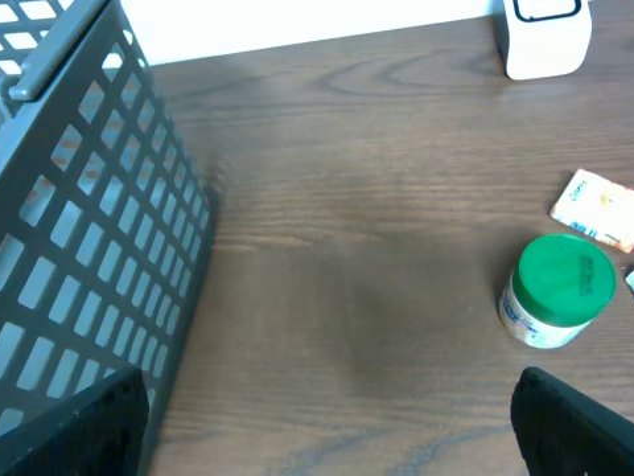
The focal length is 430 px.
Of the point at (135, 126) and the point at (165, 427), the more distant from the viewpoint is the point at (165, 427).
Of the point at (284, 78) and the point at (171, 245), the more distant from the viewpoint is the point at (284, 78).
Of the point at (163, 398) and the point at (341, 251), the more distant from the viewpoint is the point at (341, 251).
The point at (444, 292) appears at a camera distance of 0.40 m.
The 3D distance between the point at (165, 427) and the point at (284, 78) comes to 0.45 m.
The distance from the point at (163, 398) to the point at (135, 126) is 0.23 m.
